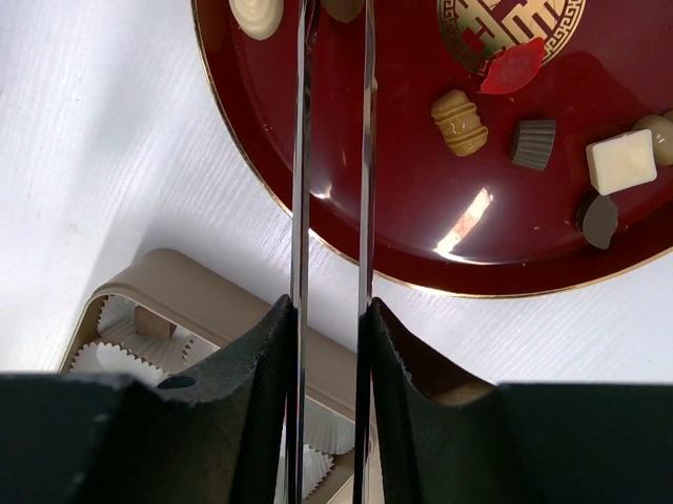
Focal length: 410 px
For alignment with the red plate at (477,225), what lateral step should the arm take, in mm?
83 mm to the right.
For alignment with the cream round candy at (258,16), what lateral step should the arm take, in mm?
37 mm to the left.
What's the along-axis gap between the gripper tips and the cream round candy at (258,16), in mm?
132 mm.
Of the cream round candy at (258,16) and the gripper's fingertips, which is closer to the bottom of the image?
The gripper's fingertips.
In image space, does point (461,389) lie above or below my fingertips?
Below.
